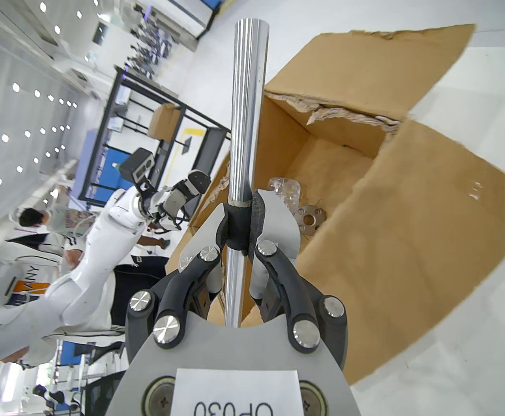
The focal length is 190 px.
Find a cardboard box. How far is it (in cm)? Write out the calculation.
Position in the image: (165, 117)
Edges: (158, 139), (170, 103)
Span in pixels = sqrt((170 - 158)^2 + (139 - 103)^2) = 38 px
Actual span ≈ 23.2 cm
Depth = focal length * actual span / span in pixels = 190 * 23.2 / 38 = 116.0 cm
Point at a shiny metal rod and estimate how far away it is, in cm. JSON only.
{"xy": [251, 32], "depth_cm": 8.4}
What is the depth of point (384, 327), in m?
0.15
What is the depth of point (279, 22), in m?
1.72
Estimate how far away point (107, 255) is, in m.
0.47
